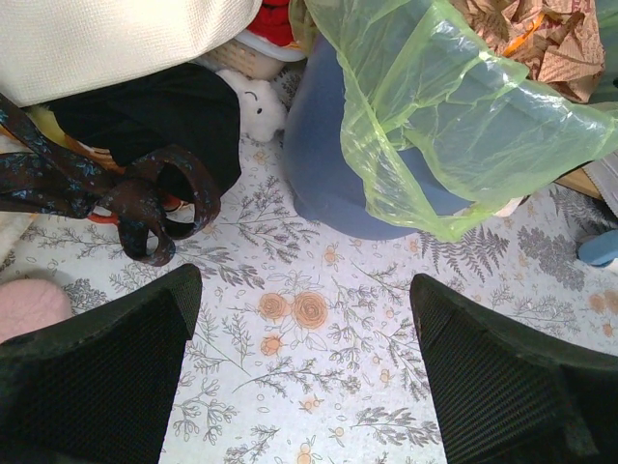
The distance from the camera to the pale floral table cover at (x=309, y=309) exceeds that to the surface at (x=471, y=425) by 30.2 cm.
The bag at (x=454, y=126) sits 20.8 cm from the camera.
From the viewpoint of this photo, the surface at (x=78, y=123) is 31.8 cm away.
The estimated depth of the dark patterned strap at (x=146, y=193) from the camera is 32.0 cm.
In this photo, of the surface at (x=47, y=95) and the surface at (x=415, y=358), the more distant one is the surface at (x=415, y=358).
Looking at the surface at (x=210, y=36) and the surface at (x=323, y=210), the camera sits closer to the surface at (x=210, y=36).
